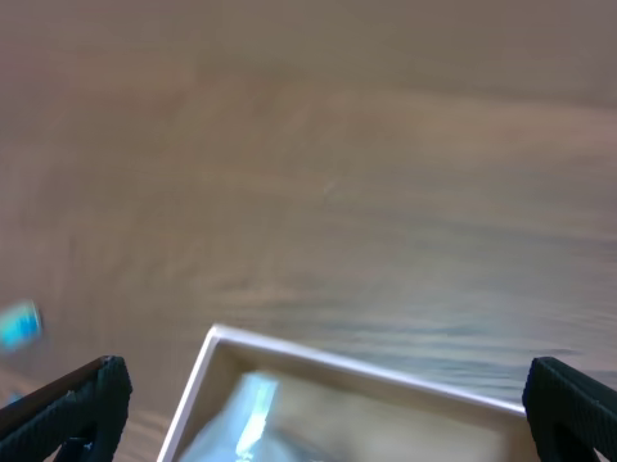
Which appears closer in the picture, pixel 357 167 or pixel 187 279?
pixel 187 279

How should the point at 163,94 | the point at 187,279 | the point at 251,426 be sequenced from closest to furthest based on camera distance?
1. the point at 251,426
2. the point at 187,279
3. the point at 163,94

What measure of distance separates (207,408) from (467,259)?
0.227m

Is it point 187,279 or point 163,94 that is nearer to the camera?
point 187,279

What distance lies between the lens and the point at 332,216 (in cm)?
37.5

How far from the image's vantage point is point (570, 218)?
0.345 meters

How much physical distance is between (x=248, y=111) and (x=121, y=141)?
0.460ft

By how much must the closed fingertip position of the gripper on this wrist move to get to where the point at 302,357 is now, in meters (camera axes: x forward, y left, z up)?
(0.128, 0.005, -0.033)

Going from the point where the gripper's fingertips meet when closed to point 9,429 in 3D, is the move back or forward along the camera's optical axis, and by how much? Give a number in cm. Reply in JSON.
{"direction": "back", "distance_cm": 3.1}

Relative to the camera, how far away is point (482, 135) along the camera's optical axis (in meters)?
0.397

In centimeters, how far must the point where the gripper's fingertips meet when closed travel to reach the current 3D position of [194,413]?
15.6

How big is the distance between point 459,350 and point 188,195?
278 mm

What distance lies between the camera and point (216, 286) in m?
0.356

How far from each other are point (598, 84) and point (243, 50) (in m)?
0.364

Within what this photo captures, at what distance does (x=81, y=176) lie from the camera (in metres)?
0.434

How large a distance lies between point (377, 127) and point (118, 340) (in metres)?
0.305

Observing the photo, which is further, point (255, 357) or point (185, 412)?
point (255, 357)

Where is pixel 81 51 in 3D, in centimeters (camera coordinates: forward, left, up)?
(53.5, 28.9, 22.9)

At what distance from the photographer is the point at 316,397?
11.93 inches

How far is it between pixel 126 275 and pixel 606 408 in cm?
37.0

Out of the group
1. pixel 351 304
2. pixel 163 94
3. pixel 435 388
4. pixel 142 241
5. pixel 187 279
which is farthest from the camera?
pixel 163 94

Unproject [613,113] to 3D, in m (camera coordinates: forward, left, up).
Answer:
(0.390, -0.295, 0.114)

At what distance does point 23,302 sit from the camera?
0.371 metres

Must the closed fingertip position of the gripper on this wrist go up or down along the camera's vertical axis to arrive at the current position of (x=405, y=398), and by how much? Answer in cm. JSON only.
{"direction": "down", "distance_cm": 8.0}

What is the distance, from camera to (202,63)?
49.2 centimetres

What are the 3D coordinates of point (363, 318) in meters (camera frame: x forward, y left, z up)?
(0.327, -0.043, -0.069)

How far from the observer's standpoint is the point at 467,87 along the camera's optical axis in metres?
0.422
